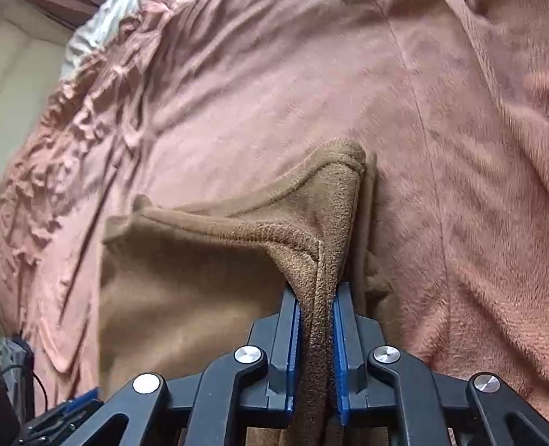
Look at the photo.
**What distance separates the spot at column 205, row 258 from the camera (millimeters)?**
Around 161 millimeters.

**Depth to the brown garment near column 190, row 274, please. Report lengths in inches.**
Around 6.8 inches.

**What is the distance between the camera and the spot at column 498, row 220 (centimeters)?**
Around 10.7 centimeters.

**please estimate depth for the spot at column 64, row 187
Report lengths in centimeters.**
Around 61.7 centimeters.

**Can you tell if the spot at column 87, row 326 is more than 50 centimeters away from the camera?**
No.

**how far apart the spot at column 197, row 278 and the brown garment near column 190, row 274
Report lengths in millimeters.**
Around 5 millimeters.

